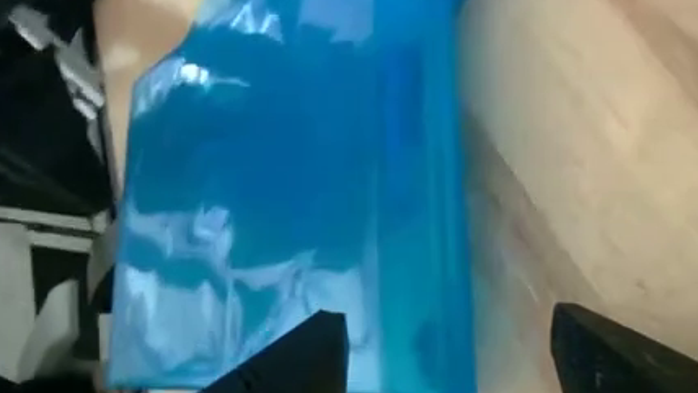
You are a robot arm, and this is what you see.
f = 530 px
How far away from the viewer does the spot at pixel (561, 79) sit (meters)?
0.126

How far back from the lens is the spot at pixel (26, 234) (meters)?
2.435

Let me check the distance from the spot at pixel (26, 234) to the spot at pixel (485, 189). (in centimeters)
271.7

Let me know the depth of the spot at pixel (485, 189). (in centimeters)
13.4

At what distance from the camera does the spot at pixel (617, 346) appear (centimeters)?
7.8

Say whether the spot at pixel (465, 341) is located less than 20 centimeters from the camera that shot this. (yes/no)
yes

